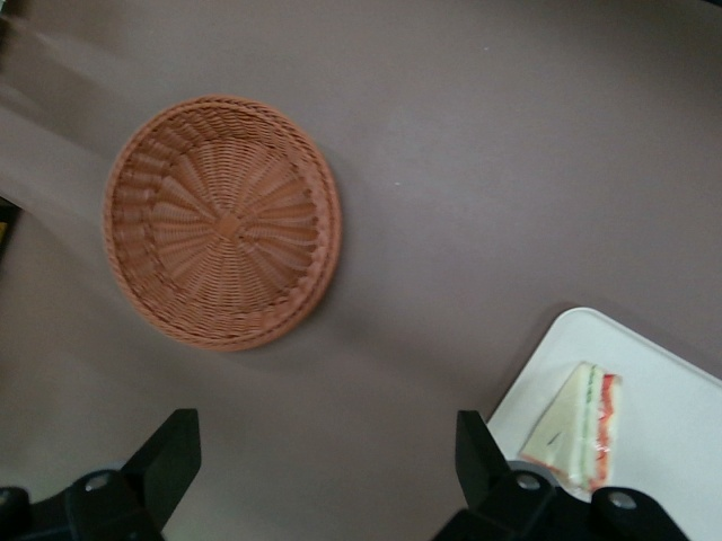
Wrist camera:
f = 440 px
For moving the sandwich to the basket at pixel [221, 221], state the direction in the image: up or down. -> up
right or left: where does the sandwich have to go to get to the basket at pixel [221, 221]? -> left
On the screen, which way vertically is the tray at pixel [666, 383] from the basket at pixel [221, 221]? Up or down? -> down
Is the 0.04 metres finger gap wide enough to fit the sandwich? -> Nope
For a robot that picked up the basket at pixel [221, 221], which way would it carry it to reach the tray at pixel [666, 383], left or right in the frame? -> right
